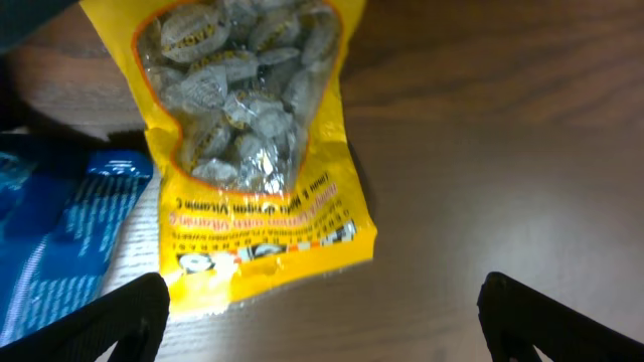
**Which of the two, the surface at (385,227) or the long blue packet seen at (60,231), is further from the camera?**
The surface at (385,227)

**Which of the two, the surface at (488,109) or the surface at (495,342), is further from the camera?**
The surface at (488,109)

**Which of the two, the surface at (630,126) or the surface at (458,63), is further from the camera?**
The surface at (630,126)

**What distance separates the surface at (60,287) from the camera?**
About 12.8 cm

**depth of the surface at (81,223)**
About 12.6 cm

